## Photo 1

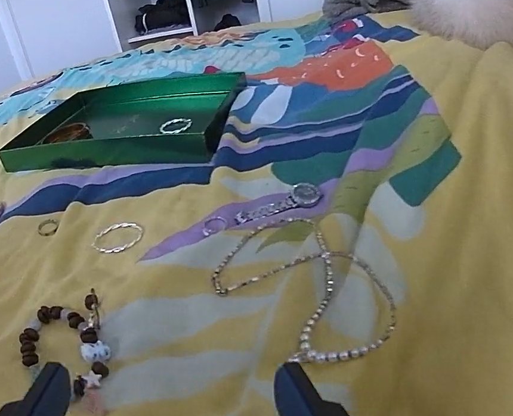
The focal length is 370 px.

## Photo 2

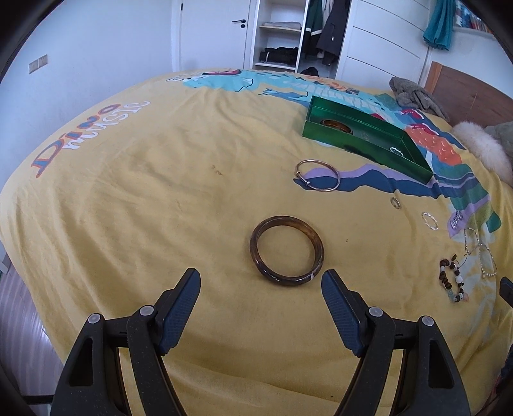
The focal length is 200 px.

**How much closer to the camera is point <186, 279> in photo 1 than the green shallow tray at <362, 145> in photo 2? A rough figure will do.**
10 centimetres

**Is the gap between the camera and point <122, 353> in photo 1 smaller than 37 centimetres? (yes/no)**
yes

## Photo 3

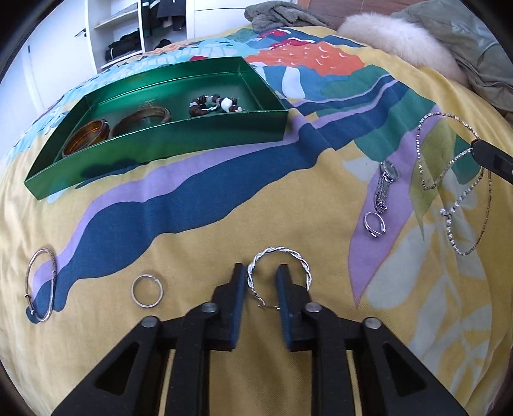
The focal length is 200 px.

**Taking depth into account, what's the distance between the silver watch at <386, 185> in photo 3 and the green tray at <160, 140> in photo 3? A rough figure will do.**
around 20 centimetres

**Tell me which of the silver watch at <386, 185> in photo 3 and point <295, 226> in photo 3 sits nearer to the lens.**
point <295, 226> in photo 3

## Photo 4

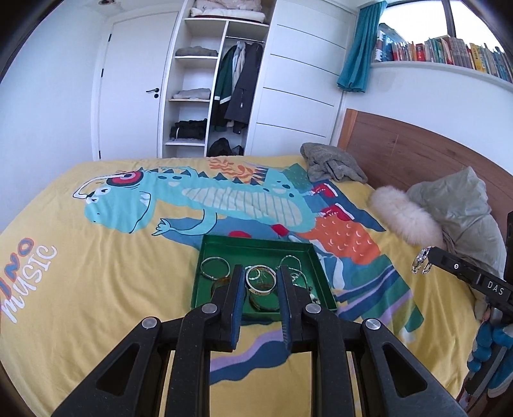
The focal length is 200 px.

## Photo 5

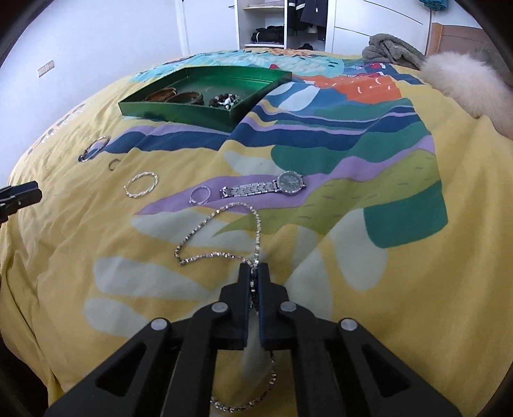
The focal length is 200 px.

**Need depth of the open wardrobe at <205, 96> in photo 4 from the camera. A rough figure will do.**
around 134 centimetres

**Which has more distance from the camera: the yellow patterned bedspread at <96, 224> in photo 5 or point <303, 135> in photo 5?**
point <303, 135> in photo 5

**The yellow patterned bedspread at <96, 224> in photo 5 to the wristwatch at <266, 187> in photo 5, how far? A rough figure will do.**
around 17 centimetres

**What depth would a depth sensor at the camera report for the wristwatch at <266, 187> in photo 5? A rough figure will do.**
around 17 centimetres

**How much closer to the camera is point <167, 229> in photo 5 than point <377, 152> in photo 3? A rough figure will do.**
3 centimetres

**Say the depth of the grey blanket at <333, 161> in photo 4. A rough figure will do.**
around 86 centimetres

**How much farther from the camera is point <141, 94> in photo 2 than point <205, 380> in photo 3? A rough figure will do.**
48 centimetres

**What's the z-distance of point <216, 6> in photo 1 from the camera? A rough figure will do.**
around 172 centimetres

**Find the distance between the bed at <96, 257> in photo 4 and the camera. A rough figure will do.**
around 36 centimetres

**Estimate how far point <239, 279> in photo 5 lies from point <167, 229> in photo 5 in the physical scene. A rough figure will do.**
around 7 centimetres

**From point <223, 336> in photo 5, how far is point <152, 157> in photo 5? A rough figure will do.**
around 22 centimetres

